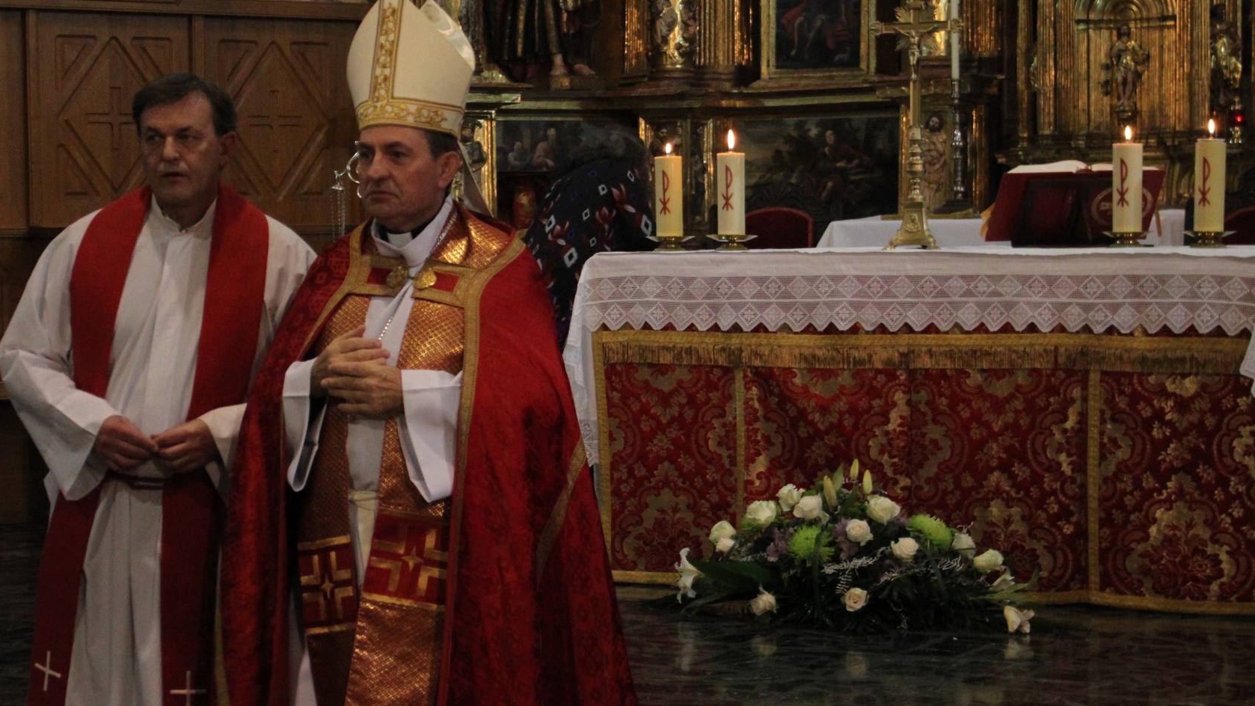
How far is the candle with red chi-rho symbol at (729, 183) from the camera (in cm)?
566.8
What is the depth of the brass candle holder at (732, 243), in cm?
577.7
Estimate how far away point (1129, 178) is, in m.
5.465
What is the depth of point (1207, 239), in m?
5.666
